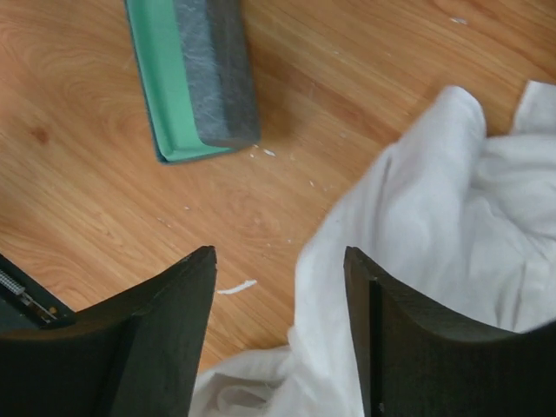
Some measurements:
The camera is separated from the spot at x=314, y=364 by 234 millimeters.
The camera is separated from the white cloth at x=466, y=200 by 188 millimeters.
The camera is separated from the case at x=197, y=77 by 192 millimeters.
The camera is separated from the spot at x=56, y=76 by 308 millimeters.
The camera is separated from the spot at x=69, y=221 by 322 millimeters.
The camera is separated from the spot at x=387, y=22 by 244 millimeters.
